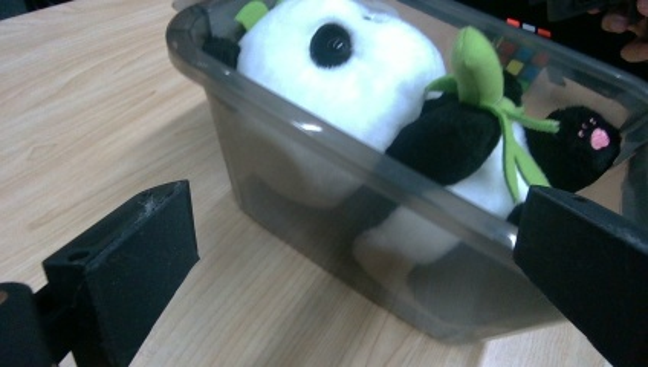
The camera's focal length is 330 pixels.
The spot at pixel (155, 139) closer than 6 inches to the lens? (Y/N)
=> N.
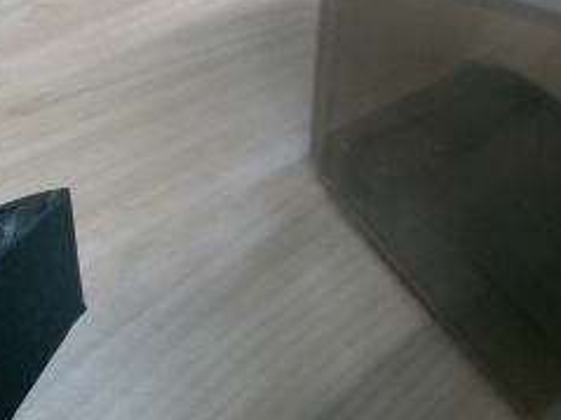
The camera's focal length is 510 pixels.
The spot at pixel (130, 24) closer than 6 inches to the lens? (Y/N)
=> N.
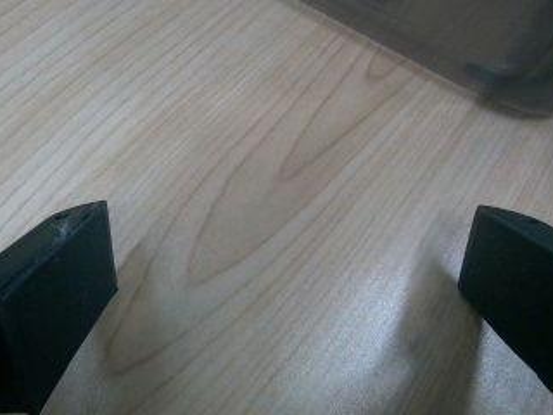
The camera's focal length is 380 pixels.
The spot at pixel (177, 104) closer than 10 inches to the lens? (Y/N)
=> Y.
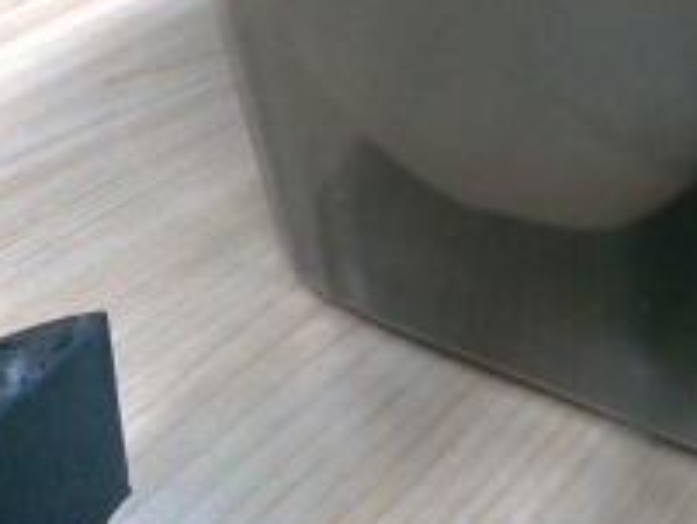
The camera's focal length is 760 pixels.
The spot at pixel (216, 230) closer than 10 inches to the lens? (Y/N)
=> Y.
